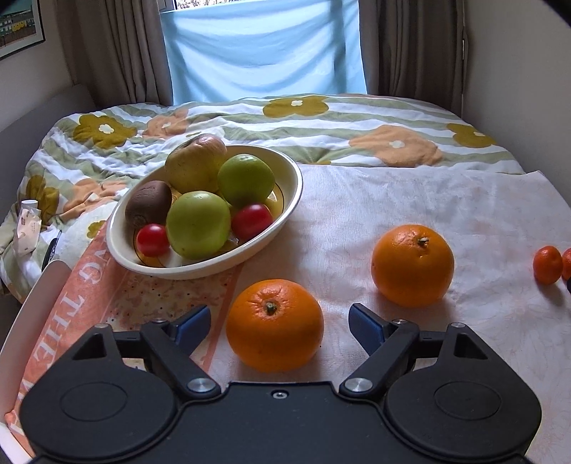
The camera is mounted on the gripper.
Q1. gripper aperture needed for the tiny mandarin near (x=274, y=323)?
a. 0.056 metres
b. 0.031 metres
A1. a

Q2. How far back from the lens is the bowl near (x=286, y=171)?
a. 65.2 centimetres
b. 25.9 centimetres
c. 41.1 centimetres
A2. b

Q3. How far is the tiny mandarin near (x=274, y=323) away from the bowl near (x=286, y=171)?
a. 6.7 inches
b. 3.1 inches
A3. a

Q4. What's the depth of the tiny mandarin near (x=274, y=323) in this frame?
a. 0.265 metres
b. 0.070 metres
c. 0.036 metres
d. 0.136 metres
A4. d

